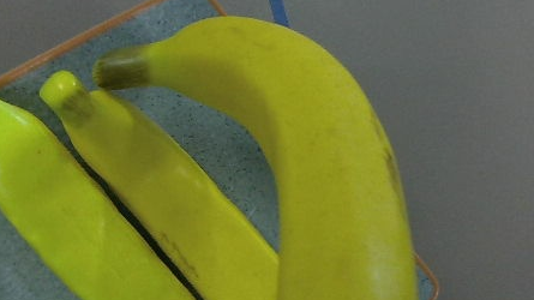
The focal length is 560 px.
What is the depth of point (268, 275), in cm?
25.2
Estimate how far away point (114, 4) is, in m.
0.334
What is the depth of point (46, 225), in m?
0.221
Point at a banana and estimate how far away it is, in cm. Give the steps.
Position in the image: (216, 247)
Endpoints: (142, 222), (202, 171)
Span in the image = √((202 - 142)² + (222 - 171)²) = 79 px
Real span ≈ 3.4 cm
Depth = focal length × real span / span in the image = 560 × 3.4 / 79 = 24.1 cm
